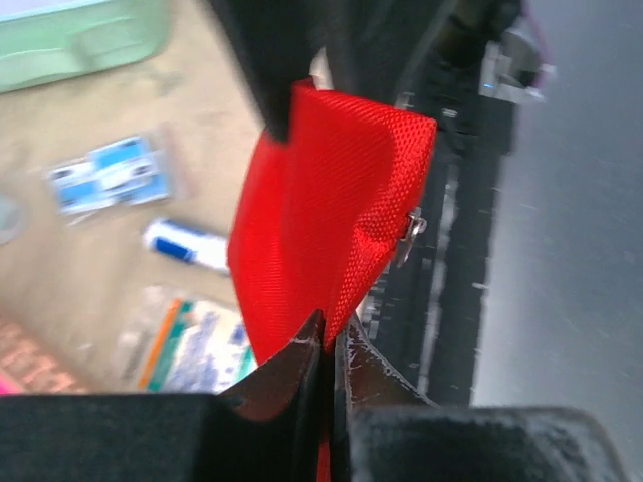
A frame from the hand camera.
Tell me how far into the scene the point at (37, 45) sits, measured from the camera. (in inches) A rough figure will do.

About 16 in.

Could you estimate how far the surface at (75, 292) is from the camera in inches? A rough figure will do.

About 16 in.

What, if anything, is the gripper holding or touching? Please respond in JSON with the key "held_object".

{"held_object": "red fabric item"}

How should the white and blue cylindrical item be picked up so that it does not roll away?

Grip it gently across its middle.

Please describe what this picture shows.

A close-up view from a dark gripper shows a red fabric item in front of a light tabletop with several small, blurred objects, beside a grey surface.

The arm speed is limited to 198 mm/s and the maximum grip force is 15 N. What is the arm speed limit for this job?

The arm speed limit is 198 mm/s.

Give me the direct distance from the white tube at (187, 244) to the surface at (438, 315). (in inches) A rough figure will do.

About 9 in.

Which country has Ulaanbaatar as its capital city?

Ulaanbaatar is the capital city of Mongolia.

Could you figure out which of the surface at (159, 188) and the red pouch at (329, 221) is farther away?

The surface at (159, 188).

